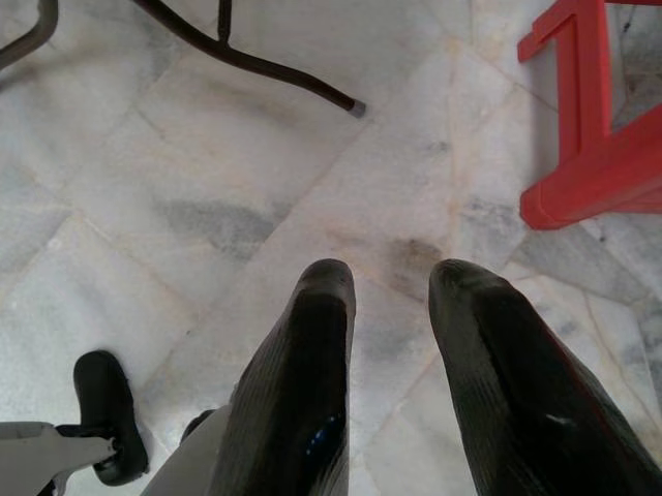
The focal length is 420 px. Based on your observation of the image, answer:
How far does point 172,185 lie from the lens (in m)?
0.69

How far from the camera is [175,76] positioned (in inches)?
28.04

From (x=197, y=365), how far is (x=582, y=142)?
63.5 cm

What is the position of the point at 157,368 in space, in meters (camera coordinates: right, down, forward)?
(-0.268, 0.193, 0.644)

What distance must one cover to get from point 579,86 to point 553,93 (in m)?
0.17

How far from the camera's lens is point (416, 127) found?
70.6 cm

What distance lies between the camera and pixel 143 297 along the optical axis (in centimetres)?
65.9

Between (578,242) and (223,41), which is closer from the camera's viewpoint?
(223,41)

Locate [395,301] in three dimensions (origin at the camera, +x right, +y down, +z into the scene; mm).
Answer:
(102, 92, 666)

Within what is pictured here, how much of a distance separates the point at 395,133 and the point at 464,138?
0.385 feet

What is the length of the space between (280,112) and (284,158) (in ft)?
0.27

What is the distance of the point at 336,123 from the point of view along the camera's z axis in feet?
2.31

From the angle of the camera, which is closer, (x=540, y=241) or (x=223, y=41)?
(x=223, y=41)

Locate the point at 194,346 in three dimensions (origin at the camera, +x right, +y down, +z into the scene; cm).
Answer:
(-21.1, 16.0, 64.8)

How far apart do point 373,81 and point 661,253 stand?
1.816 ft

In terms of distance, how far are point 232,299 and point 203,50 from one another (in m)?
0.36

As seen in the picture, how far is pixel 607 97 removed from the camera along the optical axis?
0.52 metres

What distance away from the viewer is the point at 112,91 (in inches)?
27.90

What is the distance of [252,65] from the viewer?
581 millimetres

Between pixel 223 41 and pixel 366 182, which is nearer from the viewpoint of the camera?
pixel 223 41

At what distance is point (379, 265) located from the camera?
26.51 inches
